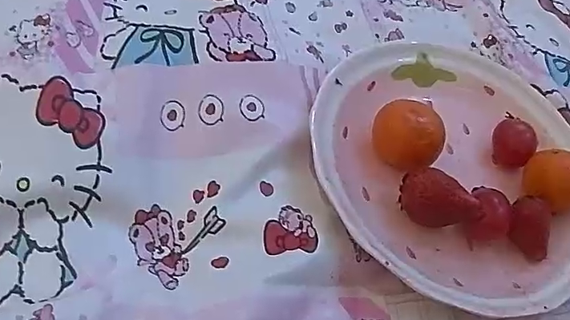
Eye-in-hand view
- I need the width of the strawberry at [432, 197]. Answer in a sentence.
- The width of the strawberry at [432, 197] is 3.8 centimeters.
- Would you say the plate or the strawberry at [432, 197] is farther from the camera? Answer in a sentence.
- Ranking the plate and the strawberry at [432, 197] by depth, the farther comes out as the plate.
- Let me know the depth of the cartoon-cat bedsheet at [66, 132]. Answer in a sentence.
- In camera coordinates, the cartoon-cat bedsheet has a depth of 24.6 centimeters.
